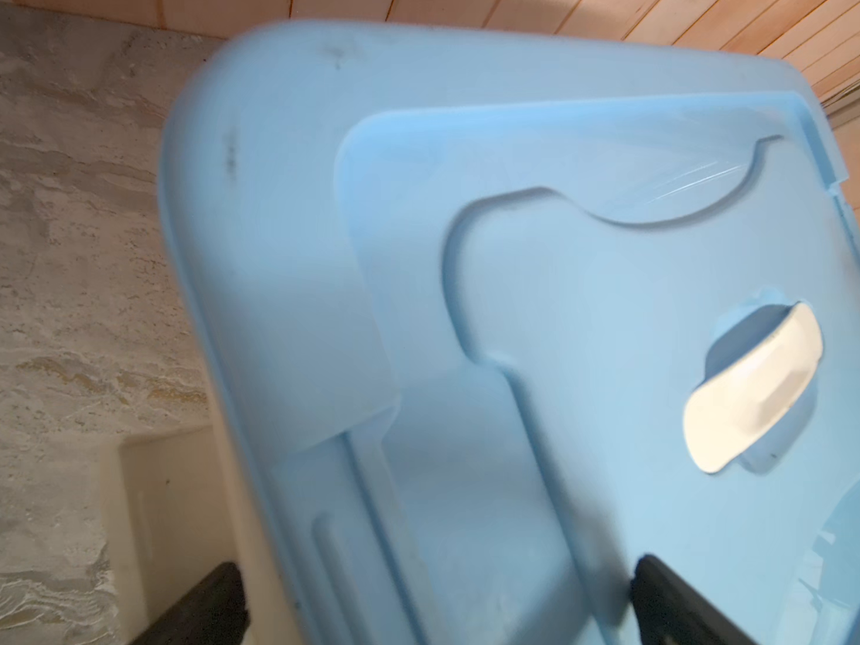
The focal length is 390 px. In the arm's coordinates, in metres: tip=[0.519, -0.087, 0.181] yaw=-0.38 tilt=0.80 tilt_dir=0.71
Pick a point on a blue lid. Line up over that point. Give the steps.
Blue lid: pixel (491, 234)
Where the gripper would land: (431, 584)
Offset right in the picture ≈ 0.005 m
Offset up in the picture ≈ 0.075 m
Picture right, in the arm's axes = (cos(yaw), sin(yaw)) = (cos(-0.38), sin(-0.38)) = (0.929, -0.371)
Picture up, in the arm's axes = (-sin(yaw), cos(yaw)) = (0.371, 0.929)
Move = offset right × picture right + offset up × picture up = 0.005 × (0.929, -0.371) + 0.075 × (0.371, 0.929) = (0.032, 0.068) m
New position = tip + move = (0.519, -0.087) + (0.032, 0.068) = (0.551, -0.019) m
Length of the move = √(0.032² + 0.068²) = 0.075 m
Lined up before the move (within 0.02 m)? 0.075 ≥ 0.02, so no
